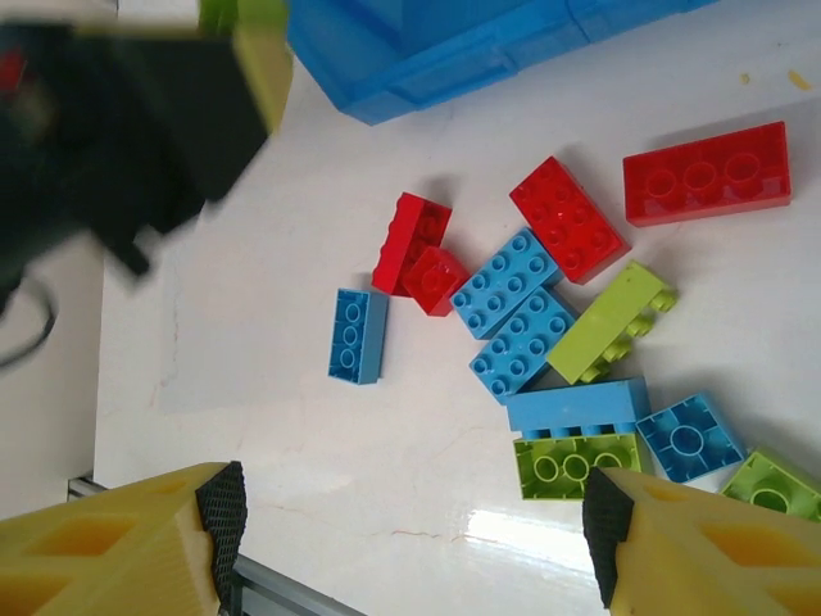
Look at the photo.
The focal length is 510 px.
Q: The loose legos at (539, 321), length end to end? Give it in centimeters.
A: 6.2 cm
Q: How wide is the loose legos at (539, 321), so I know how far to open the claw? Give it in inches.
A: 1.3 in
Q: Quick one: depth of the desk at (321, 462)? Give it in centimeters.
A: 39.3 cm
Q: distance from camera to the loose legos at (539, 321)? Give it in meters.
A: 0.269 m
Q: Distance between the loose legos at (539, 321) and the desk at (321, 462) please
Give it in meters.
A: 0.217 m
